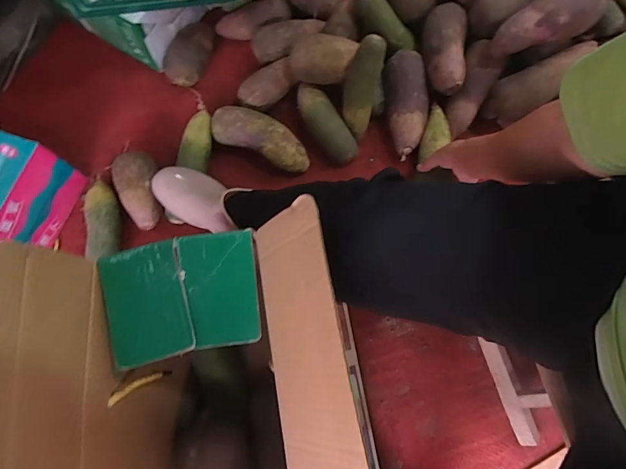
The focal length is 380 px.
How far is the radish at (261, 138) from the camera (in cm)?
70.1
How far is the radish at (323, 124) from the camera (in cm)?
71.3
